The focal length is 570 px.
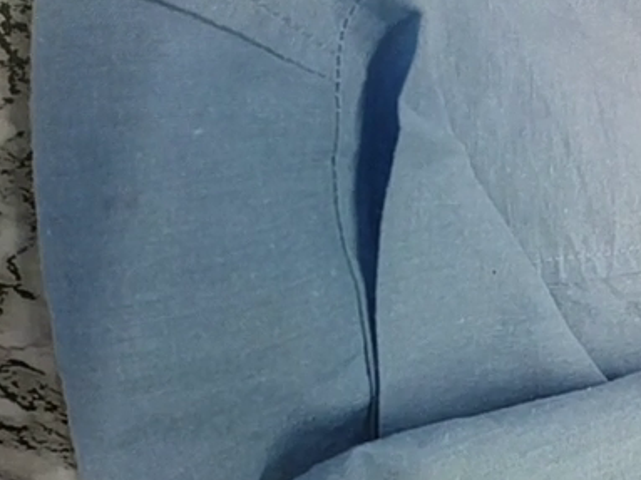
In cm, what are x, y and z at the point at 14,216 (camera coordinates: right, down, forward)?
(-5.3, -0.4, 8.8)

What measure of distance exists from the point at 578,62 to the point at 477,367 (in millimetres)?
82

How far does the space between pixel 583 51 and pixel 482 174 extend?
0.05 meters

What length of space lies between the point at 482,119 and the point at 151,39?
0.07 metres

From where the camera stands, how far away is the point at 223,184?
9.5cm

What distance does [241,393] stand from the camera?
0.10 m

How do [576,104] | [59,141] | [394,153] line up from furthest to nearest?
[576,104]
[394,153]
[59,141]

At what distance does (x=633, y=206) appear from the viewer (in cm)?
13.9

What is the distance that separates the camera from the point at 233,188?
9.5 cm

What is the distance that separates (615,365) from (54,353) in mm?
136

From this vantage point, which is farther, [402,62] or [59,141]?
[402,62]

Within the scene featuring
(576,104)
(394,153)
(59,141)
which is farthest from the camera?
(576,104)

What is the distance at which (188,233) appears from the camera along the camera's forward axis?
92 mm

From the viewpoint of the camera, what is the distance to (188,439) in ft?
0.30

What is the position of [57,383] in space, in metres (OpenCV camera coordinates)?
(-0.047, 0.025, 0.091)

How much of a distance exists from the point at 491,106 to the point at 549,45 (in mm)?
27

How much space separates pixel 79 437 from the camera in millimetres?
89

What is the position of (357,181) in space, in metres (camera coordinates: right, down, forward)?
(0.007, -0.011, 0.105)

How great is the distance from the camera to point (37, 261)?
9.0 cm

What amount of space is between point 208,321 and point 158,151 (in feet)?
0.10

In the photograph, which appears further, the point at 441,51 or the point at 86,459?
the point at 441,51

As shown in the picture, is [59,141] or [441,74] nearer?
[59,141]

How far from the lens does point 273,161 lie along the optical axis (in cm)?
9.8
